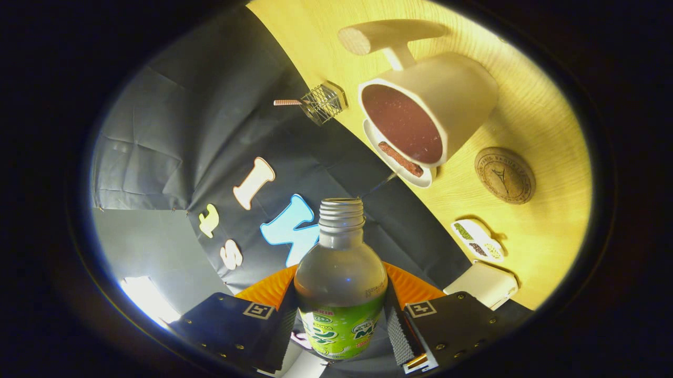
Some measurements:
* **the surface at column 334, row 135 z distance from camera:** 635 mm
* **the surface at column 319, row 287 z-depth:** 87 mm
* **the surface at column 459, row 285 observed depth:** 315 mm
* **the surface at column 206, row 238 observed depth:** 885 mm
* **sensor-to-surface at column 200, row 200 distance:** 922 mm
* **farther of the surface at column 406, row 226 and the surface at column 263, row 114:** The surface at column 263, row 114
* **range the surface at column 319, row 287 to the surface at column 334, row 135:** 640 mm
